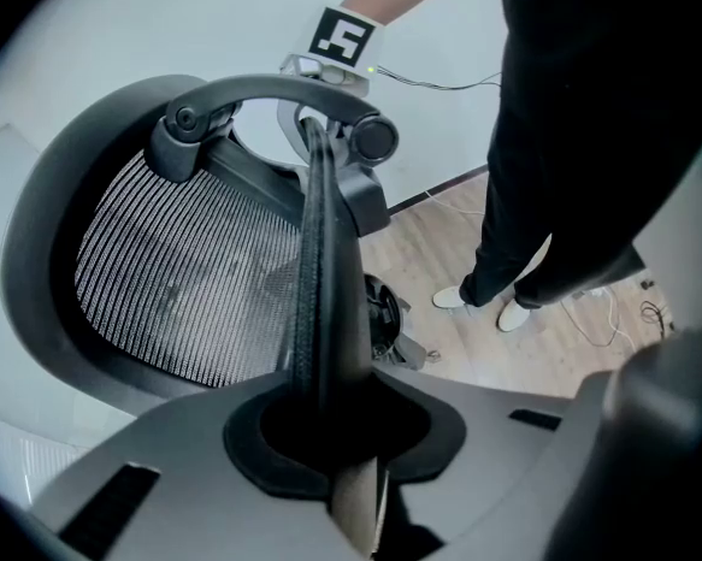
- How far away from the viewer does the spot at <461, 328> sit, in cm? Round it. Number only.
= 90
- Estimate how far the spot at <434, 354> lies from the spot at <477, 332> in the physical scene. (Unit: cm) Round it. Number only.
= 27
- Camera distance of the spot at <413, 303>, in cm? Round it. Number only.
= 107
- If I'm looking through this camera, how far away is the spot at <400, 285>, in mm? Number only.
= 1157
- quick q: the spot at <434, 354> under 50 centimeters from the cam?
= no
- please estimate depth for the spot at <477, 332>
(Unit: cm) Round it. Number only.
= 86
